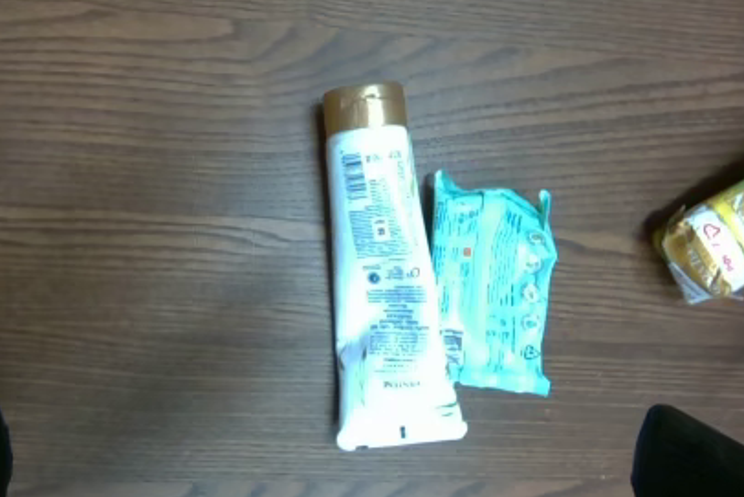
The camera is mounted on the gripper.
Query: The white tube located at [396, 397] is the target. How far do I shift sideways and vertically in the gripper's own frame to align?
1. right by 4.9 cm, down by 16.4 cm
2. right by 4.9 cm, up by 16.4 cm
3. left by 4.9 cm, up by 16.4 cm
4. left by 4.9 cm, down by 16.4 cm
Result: 1. right by 4.9 cm, down by 16.4 cm
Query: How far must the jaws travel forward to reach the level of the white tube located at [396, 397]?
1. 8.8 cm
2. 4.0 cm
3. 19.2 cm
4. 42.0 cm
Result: 3. 19.2 cm
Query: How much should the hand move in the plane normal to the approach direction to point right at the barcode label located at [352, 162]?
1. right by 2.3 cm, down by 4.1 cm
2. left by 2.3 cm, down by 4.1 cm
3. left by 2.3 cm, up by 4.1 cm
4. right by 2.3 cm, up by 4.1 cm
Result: 1. right by 2.3 cm, down by 4.1 cm
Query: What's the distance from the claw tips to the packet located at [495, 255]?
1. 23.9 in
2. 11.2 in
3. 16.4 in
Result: 2. 11.2 in
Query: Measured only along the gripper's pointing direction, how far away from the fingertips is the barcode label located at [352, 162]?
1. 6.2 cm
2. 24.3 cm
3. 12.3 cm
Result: 2. 24.3 cm
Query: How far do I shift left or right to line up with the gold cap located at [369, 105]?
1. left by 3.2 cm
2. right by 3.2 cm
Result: 2. right by 3.2 cm
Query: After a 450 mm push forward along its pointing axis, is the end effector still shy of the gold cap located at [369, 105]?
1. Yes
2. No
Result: 2. No
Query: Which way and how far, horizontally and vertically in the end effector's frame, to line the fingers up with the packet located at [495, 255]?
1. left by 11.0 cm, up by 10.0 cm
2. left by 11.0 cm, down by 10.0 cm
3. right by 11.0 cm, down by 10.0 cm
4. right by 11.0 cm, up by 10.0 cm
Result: 3. right by 11.0 cm, down by 10.0 cm
